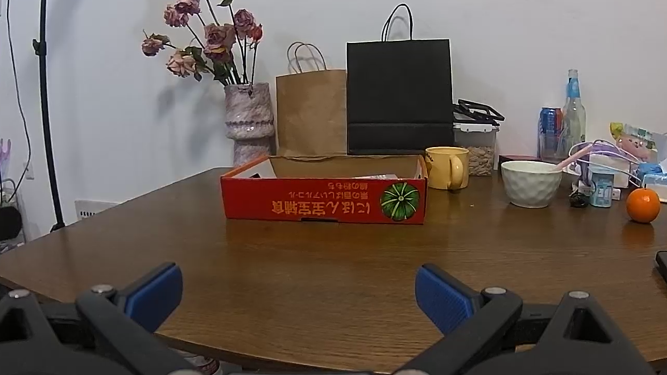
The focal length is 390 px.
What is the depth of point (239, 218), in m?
0.64
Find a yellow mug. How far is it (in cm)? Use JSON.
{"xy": [447, 163], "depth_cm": 74.1}
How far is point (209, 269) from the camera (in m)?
0.45
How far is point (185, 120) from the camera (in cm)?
121.4
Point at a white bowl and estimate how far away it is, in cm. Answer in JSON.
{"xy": [531, 182], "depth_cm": 56.8}
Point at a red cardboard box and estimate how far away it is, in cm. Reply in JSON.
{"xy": [349, 189], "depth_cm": 57.7}
